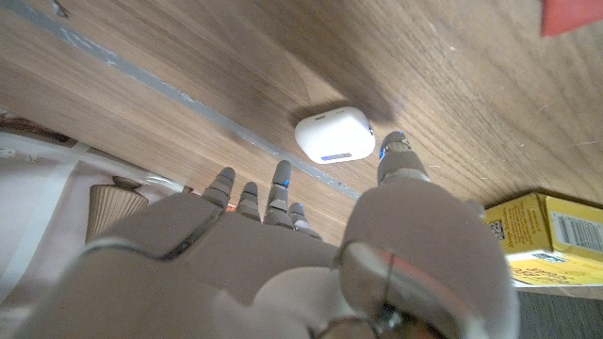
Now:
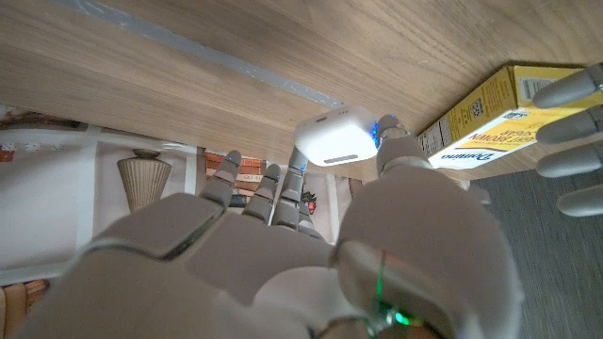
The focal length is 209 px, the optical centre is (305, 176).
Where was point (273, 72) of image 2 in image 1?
[266, 139]
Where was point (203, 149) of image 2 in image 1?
[191, 189]
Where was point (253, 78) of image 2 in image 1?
[244, 139]
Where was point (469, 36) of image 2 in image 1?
[492, 153]
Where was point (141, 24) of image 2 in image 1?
[129, 66]
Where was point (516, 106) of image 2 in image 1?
[551, 249]
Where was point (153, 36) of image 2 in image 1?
[140, 79]
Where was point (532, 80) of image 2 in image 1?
[570, 219]
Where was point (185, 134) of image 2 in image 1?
[173, 172]
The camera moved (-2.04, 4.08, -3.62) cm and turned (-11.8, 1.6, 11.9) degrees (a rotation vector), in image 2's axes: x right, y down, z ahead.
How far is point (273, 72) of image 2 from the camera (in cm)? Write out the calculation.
In image 1: (266, 139)
Lens distortion: small, but non-square pixels can throw off triangulation
Depth by eye ≈ 23.5 cm
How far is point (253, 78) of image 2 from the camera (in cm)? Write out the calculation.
In image 1: (244, 139)
Lens distortion: small, but non-square pixels can throw off triangulation
Depth by eye ≈ 24.5 cm
